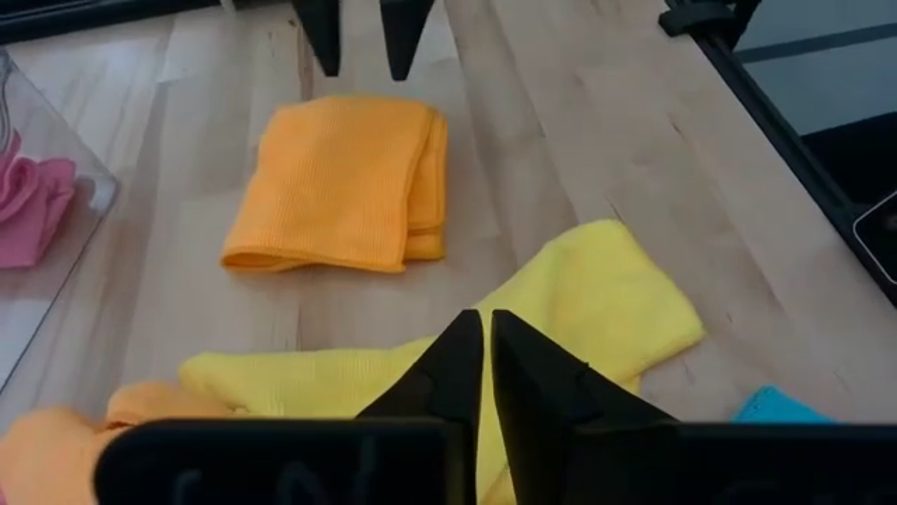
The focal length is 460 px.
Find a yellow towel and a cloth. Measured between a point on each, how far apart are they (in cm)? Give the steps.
Yellow towel: pixel (590, 292), depth ≈ 25.5 cm
Cloth: pixel (344, 201), depth ≈ 28.4 cm
Offset across the image ≈ 15.5 cm
Depth offset = 28.4 − 25.5 = 2.9 cm
Distance = √(offset across the image² + depth offset²) = √(15.5² + 2.9²) = 15.8 cm
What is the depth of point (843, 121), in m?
1.355
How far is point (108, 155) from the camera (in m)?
0.370
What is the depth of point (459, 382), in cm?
6.9
